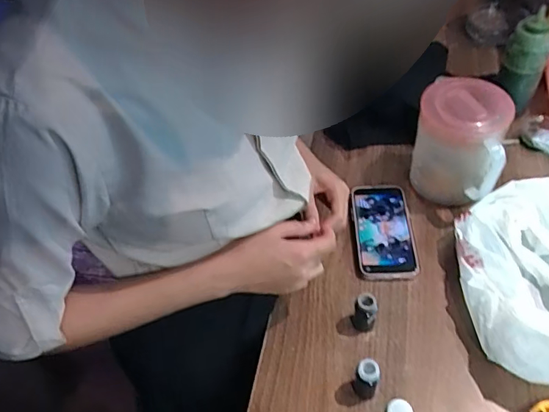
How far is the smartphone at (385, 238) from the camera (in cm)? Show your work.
Edge pixels: (377, 185), (390, 280)
Physical size across the line of sight ≈ 14.1 cm
Apparent size = √((390 − 377)² + (280 − 185)²) = 96 px
Focal length ≈ 490 px
Depth = focal length × physical size / apparent size = 490 × 14.1 / 96 = 72.0 cm
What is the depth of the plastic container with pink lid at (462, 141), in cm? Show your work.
Edge pixels: (461, 76), (461, 205)
Physical size across the line of sight ≈ 18.5 cm
Apparent size = 205 − 76 = 129 px
Depth = focal length × physical size / apparent size = 490 × 18.5 / 129 = 70.3 cm
